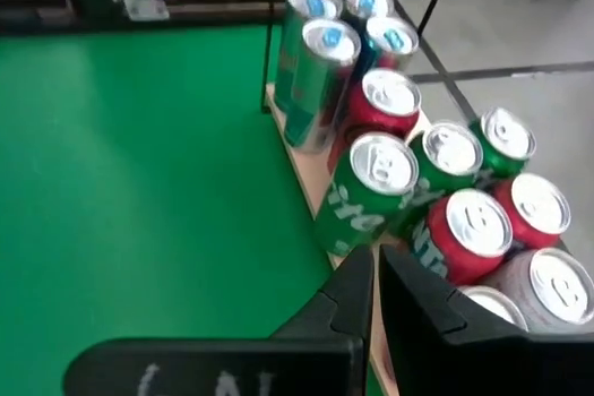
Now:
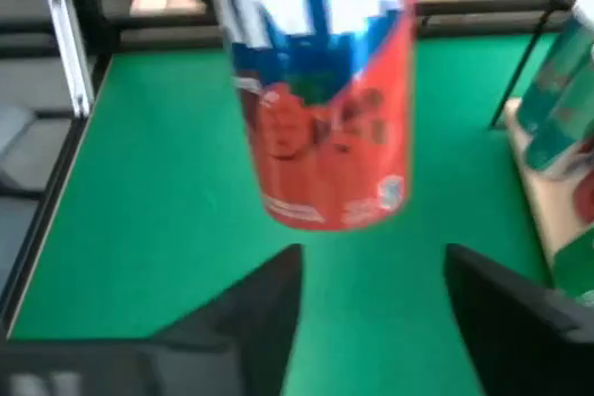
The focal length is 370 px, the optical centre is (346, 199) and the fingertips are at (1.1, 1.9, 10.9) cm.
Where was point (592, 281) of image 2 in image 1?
[336, 231]
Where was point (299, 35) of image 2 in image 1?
out of view
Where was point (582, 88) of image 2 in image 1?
[303, 69]
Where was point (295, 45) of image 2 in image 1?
out of view
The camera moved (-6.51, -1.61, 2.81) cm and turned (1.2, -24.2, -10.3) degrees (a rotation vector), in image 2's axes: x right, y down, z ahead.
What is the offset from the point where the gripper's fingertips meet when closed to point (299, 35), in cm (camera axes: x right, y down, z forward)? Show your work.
In image 1: out of view, so can't triangulate
Depth: about 10.5 cm
Right of the camera = (x - centre x) * depth / focal length = (299 - 346) * 10.5 / 370 = -1.3 cm
Down from the camera = (y - centre y) * depth / focal length = (35 - 199) * 10.5 / 370 = -4.7 cm
Offset = (right, down, depth) - fingertips = (-1.3, -4.7, 10.5) - (1.1, 1.9, 10.9) = (-2.4, -6.6, -0.4) cm
Is that point where the fingertips would close? no
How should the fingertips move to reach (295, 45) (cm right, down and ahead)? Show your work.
In image 1: out of view, so can't triangulate
Depth: about 10.6 cm
Right of the camera = (x - centre x) * depth / focal length = (295 - 346) * 10.6 / 370 = -1.5 cm
Down from the camera = (y - centre y) * depth / focal length = (45 - 199) * 10.6 / 370 = -4.4 cm
Offset = (right, down, depth) - fingertips = (-1.5, -4.4, 10.6) - (1.1, 1.9, 10.9) = (-2.6, -6.3, -0.3) cm
Is that point where the fingertips would close? no
